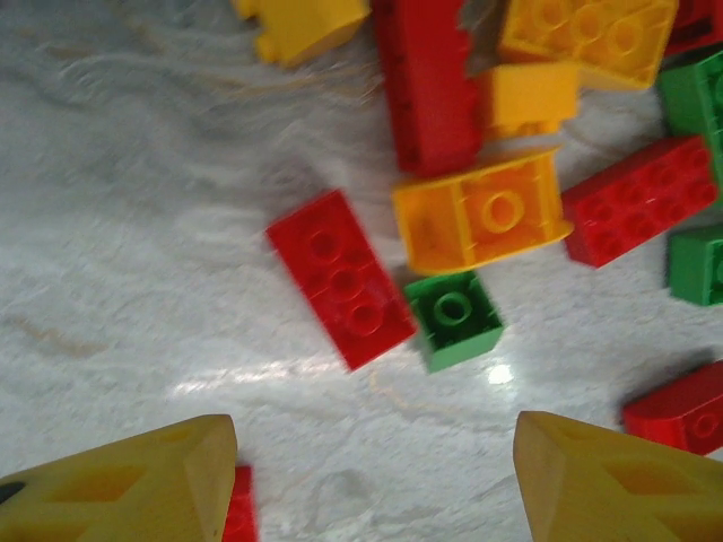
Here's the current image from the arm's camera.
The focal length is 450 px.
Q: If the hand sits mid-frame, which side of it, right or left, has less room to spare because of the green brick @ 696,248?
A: right
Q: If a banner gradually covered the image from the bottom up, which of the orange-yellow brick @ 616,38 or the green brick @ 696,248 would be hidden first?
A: the green brick
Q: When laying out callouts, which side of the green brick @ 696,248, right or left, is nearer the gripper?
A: left
